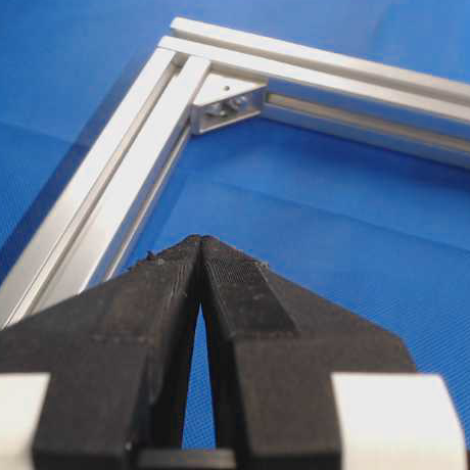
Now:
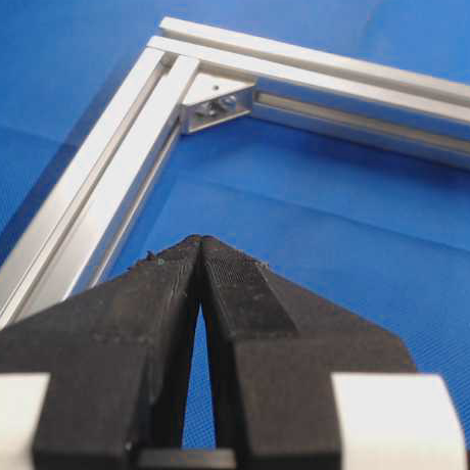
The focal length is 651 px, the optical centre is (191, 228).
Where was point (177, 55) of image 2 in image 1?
[188, 56]
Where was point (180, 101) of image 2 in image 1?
[191, 102]
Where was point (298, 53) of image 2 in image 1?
[308, 54]
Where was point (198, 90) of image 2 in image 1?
[209, 90]
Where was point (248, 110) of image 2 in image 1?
[259, 111]
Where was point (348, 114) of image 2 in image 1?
[357, 115]
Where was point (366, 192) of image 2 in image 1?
[374, 193]
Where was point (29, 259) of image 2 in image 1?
[41, 258]
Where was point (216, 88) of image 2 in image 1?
[226, 88]
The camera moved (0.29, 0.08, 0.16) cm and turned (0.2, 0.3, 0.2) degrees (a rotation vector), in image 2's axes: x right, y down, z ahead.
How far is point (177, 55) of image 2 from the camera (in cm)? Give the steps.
Match in image 1: (188, 56)
Lens distortion: small
Corrected for the turn = (188, 56) rotated by (-0.2, -0.3, -0.2) degrees = (184, 58)
Disparity in x = 184 - 177 = 7 px, too small to triangulate
Depth: about 30.1 cm
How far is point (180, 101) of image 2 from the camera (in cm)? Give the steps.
Match in image 1: (191, 102)
Lens distortion: small
Corrected for the turn = (191, 102) rotated by (-0.2, -0.3, -0.2) degrees = (187, 104)
Disparity in x = 187 - 180 = 7 px, too small to triangulate
Depth: about 28.4 cm
